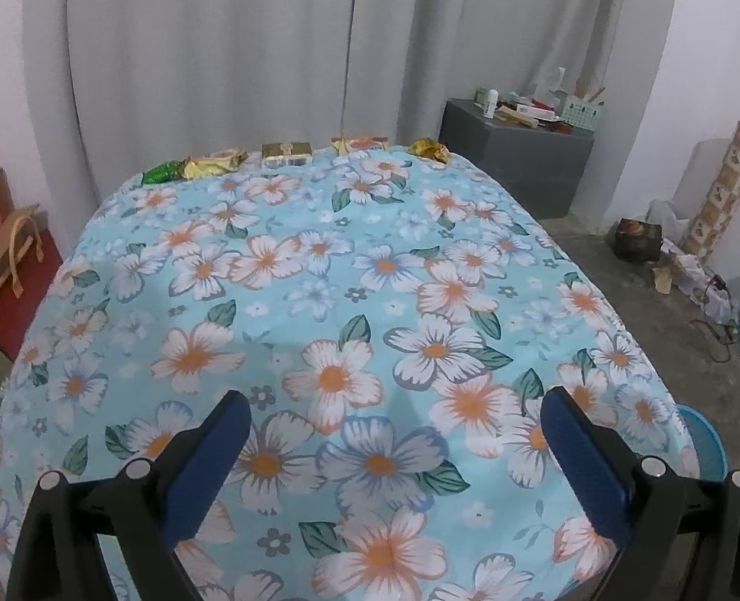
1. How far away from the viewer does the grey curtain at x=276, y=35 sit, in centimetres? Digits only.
83.8
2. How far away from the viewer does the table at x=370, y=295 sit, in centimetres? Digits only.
30.0
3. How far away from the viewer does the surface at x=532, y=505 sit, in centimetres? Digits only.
17.4
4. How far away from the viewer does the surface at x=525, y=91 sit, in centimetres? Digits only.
127.6
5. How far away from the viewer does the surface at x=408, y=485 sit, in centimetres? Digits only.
18.9
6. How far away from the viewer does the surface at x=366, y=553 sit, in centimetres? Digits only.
15.8
